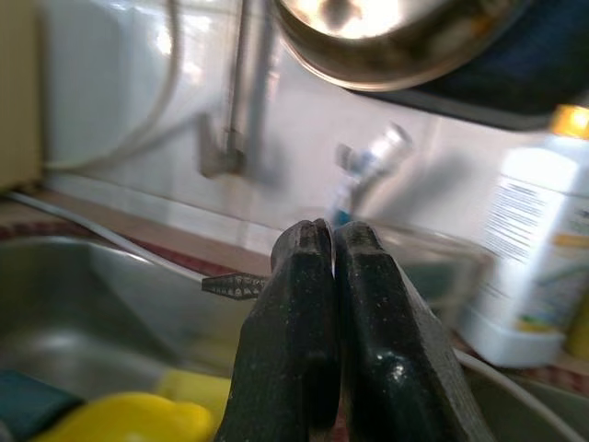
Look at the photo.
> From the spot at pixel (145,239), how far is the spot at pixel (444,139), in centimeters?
36.8 cm
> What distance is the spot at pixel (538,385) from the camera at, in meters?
0.328 m
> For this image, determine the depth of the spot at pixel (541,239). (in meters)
0.293 m
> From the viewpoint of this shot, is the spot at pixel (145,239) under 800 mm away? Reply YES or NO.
YES
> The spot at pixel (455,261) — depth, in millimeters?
317 mm
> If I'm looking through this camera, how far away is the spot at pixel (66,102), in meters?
0.506 m
